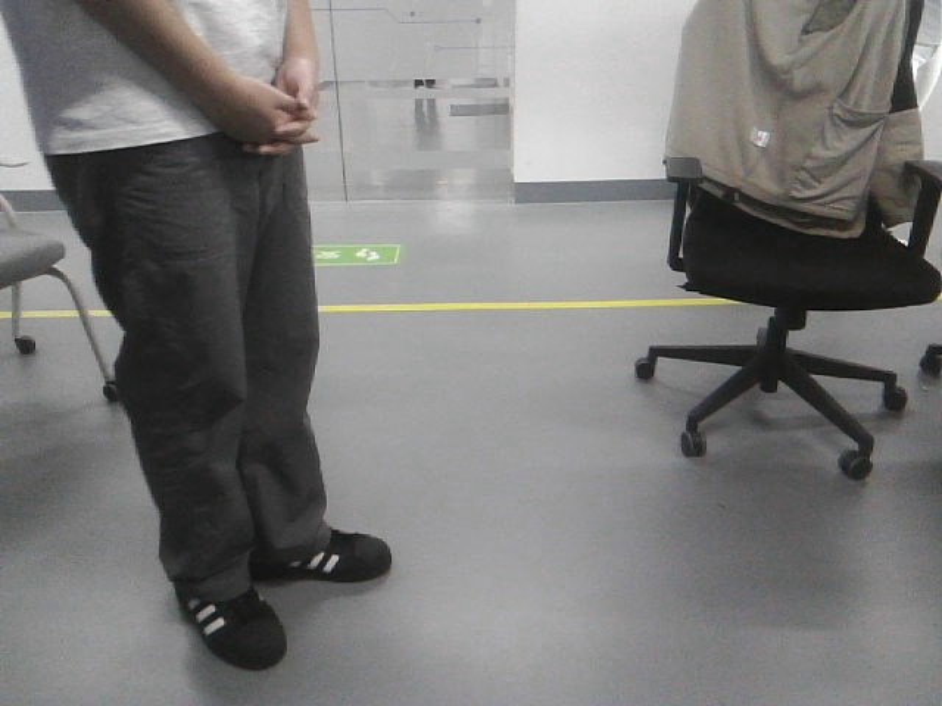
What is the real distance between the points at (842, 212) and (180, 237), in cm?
150.6
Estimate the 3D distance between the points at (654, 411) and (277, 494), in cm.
103.6
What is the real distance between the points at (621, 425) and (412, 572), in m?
0.709
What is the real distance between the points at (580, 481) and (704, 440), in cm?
33.2
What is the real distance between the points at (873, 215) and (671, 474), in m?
0.788
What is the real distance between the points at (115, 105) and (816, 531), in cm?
139.9
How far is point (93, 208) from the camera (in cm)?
94.2
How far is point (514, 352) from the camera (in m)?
2.198
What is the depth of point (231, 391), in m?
1.075
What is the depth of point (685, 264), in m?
1.593
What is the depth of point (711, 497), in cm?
155.4
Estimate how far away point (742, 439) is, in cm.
177.4
